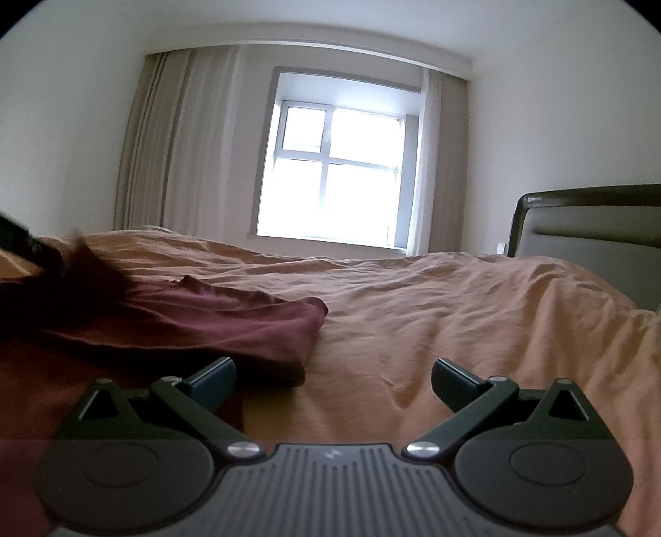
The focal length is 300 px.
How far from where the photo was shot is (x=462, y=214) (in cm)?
256.8

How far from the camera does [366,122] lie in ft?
10.286

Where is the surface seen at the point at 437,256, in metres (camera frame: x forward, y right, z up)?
(0.763, 0.266, 0.070)

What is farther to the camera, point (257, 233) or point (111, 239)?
point (257, 233)

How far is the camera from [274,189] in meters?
3.133

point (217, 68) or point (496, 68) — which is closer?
point (496, 68)

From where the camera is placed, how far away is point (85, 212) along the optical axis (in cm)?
179.9

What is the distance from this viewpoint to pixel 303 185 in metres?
3.206

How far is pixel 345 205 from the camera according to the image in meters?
3.263

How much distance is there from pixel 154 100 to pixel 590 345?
10.709 ft

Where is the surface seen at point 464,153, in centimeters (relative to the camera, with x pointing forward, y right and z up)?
(247.6, 120.0, 120.6)

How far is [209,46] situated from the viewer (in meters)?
2.094

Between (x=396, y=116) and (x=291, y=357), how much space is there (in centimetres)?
359.0

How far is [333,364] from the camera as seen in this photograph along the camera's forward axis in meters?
0.226

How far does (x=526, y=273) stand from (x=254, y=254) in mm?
576

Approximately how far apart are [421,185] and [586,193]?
1.616 meters

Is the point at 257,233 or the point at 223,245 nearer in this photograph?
the point at 223,245

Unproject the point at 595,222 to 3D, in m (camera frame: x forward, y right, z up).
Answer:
(0.950, 1.131, 0.269)

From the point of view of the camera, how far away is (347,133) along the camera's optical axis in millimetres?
3164

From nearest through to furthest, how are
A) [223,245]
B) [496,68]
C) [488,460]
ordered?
[488,460] → [223,245] → [496,68]

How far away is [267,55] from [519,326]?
10.103 feet

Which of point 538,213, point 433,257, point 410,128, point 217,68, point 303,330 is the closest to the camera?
point 303,330

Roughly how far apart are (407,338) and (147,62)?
3.402 meters
